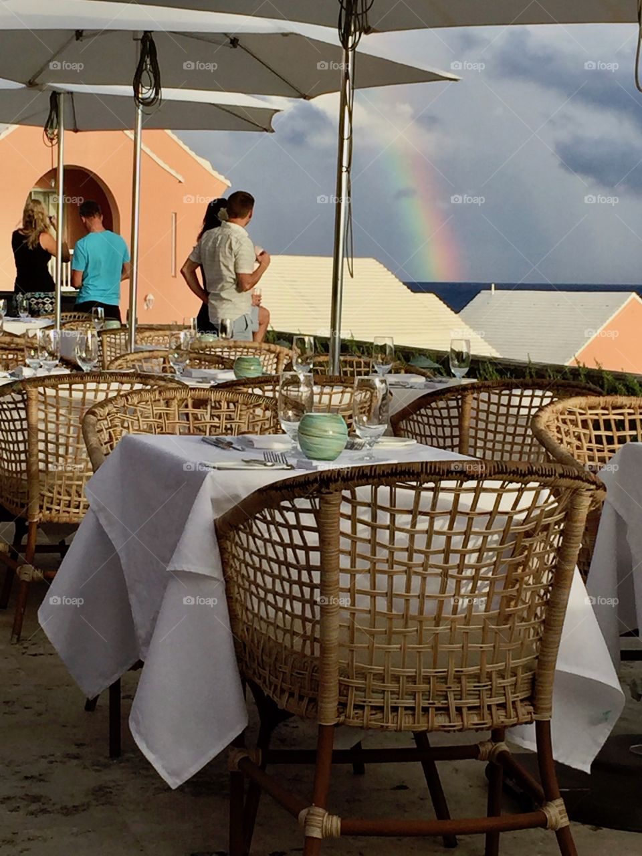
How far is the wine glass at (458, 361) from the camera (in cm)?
510.5
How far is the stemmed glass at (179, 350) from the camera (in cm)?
499.6
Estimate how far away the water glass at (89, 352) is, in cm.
467.2
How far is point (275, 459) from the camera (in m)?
2.62
